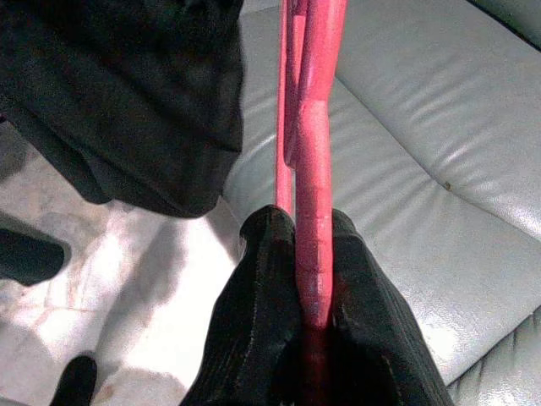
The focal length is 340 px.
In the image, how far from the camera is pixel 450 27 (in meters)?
0.491

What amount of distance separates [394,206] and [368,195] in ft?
0.094

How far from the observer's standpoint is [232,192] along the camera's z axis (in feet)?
1.293

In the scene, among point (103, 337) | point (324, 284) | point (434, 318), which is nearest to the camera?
point (324, 284)

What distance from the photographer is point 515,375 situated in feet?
0.980

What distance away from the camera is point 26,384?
63.6cm

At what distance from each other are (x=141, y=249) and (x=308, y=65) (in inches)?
29.99

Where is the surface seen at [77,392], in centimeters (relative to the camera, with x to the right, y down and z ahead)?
(-35.0, 35.3, 61.5)

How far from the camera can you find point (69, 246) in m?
0.750

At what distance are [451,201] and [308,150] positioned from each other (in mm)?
372

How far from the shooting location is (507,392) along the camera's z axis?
0.292m

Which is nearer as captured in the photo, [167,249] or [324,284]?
[324,284]

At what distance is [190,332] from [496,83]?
26.02 inches

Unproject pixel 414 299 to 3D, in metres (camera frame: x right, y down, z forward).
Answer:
(0.134, 0.095, 0.316)

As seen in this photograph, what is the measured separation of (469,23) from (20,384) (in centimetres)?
97.9

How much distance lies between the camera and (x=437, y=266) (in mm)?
333

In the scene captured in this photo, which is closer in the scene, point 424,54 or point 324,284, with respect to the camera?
point 324,284

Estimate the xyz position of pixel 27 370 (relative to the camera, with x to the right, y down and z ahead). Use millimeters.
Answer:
(-460, 327, 645)

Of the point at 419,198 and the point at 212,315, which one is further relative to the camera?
the point at 419,198

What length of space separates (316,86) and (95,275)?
2.574 ft

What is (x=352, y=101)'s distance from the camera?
1.429ft

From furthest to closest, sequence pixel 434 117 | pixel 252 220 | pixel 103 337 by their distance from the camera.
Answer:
1. pixel 103 337
2. pixel 434 117
3. pixel 252 220

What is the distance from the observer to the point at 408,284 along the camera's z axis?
0.322m
